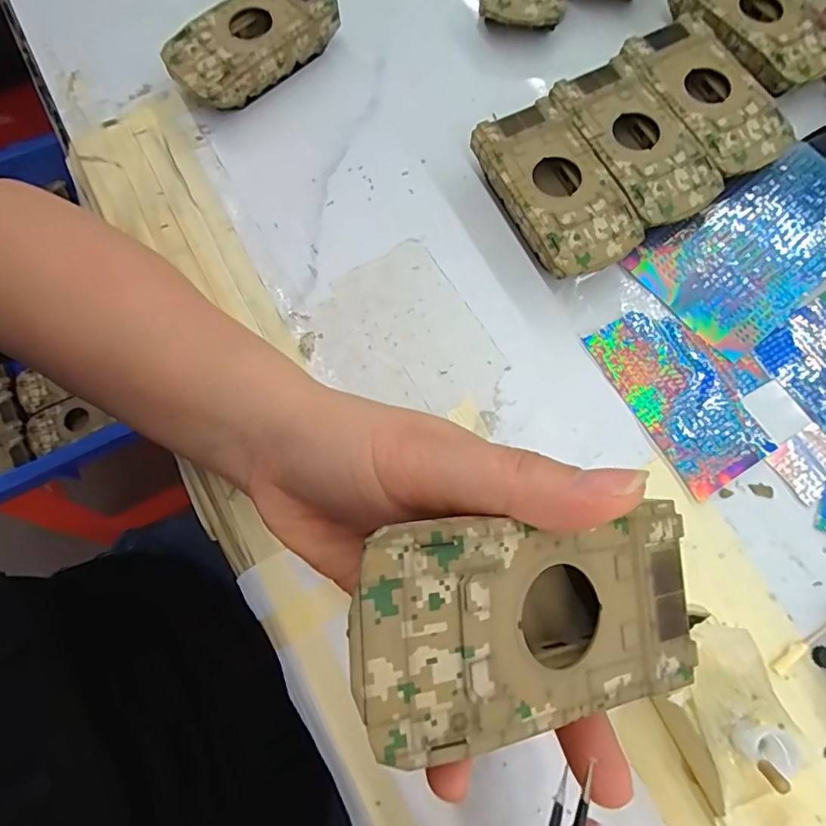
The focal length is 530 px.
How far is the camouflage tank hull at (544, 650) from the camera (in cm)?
13.4
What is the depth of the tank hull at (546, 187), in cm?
27.5
